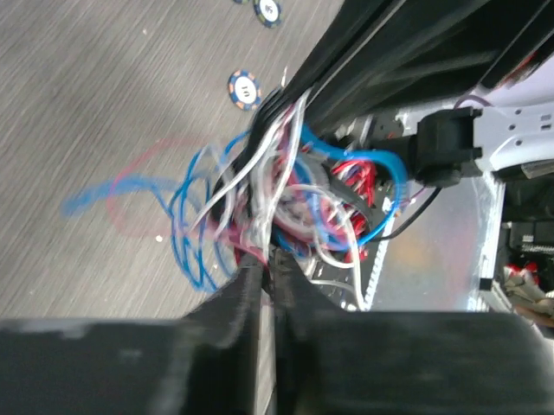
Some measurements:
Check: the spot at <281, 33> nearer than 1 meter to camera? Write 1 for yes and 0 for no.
1
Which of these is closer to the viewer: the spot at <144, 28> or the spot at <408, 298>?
The spot at <144, 28>
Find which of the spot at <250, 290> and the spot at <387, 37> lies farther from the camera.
The spot at <387, 37>
